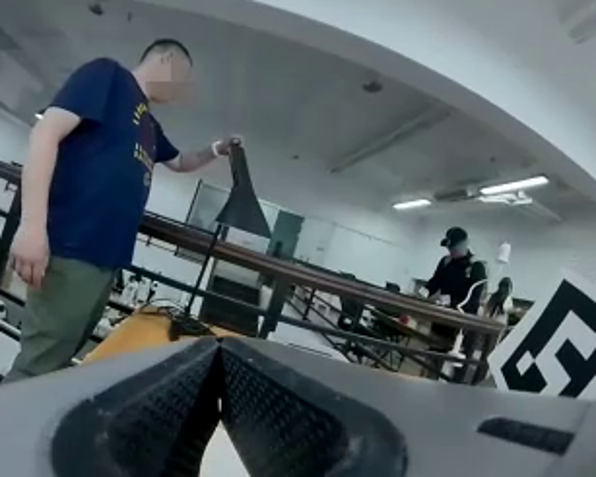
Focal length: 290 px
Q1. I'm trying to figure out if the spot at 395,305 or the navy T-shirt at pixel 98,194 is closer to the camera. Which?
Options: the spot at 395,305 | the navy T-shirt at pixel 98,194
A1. the navy T-shirt at pixel 98,194

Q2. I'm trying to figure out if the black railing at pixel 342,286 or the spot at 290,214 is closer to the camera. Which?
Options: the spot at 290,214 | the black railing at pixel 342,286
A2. the black railing at pixel 342,286

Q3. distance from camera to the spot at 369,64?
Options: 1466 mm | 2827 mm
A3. 1466 mm

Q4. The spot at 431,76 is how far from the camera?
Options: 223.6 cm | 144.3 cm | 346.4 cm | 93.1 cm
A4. 144.3 cm

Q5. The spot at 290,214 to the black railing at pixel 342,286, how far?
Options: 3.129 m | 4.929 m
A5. 4.929 m

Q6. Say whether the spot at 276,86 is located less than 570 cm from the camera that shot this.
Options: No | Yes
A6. Yes

